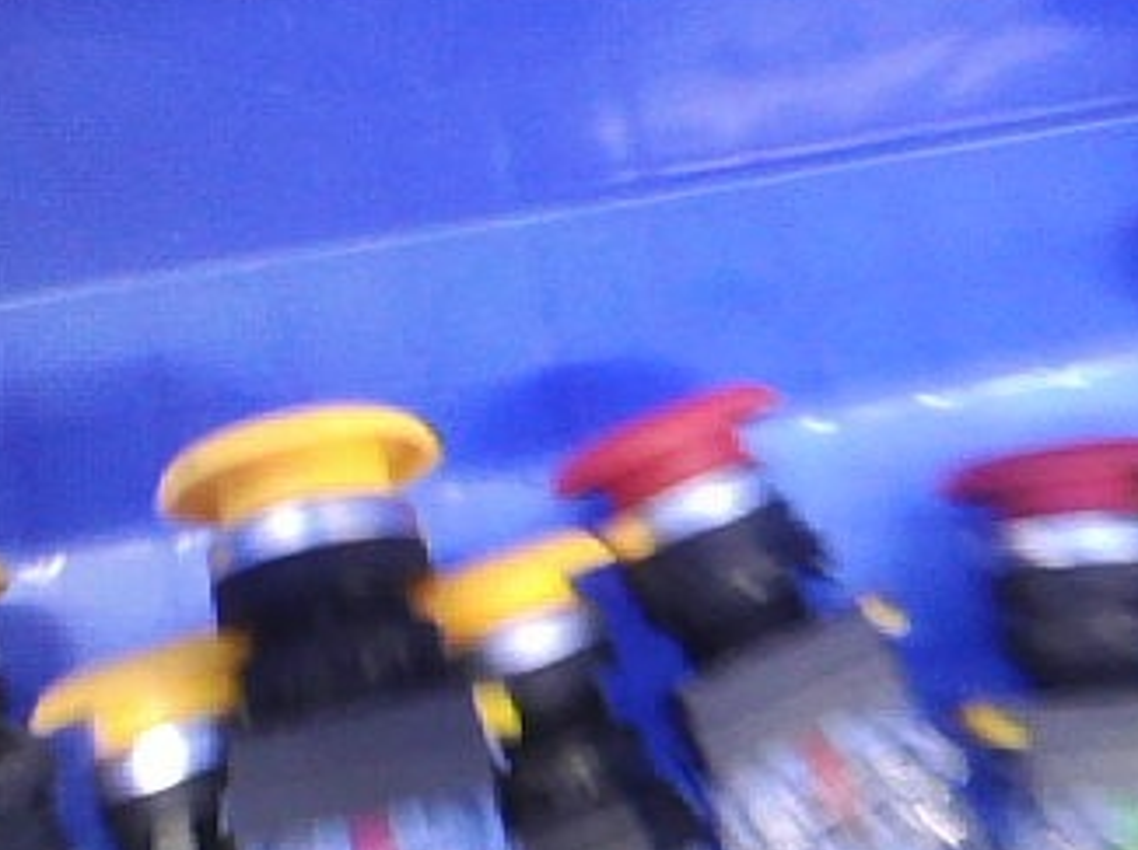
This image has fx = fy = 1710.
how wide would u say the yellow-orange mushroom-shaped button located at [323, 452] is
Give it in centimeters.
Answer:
I'd put it at 1 cm.
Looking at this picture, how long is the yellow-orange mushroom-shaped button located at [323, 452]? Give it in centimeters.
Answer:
close to 4 cm
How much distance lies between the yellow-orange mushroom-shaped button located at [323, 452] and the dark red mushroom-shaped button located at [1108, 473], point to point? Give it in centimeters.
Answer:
My estimate is 11 cm.
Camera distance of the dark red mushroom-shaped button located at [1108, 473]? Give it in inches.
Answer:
Estimated at 10 in.
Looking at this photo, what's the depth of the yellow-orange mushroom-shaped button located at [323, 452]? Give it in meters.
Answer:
It's roughly 0.22 m from the lens.
